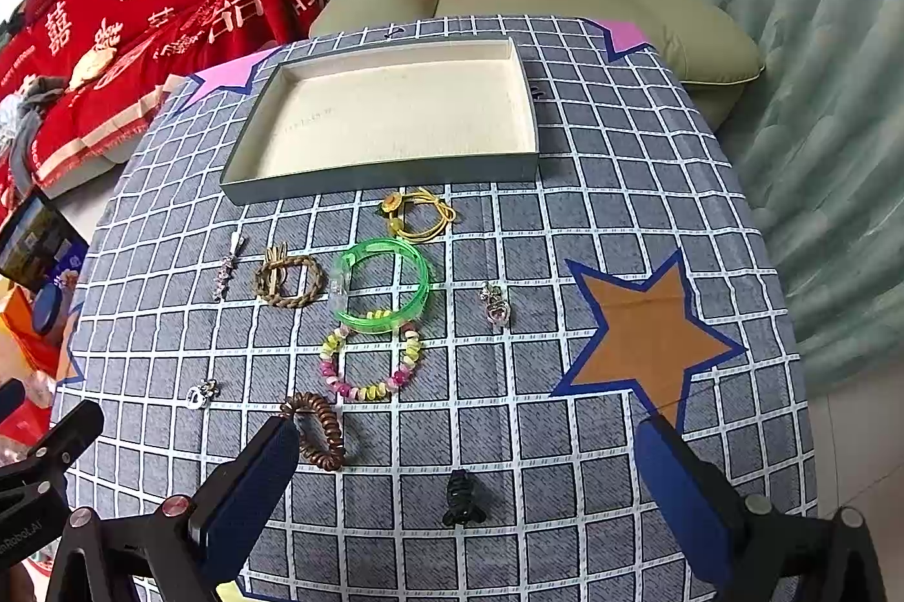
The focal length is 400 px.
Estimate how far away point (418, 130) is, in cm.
35.4
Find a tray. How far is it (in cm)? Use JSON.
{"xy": [394, 113], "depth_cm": 36.6}
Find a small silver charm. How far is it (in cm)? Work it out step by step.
Location: (498, 311)
Endpoints: (489, 284), (503, 326)
Size in the image = √((503 − 489)² + (326 − 284)²) = 44 px
Actual size ≈ 3.3 cm
Depth = focal length × actual size / size in the image = 400 × 3.3 / 44 = 30.0 cm
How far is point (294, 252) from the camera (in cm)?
30.8
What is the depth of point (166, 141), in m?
0.393
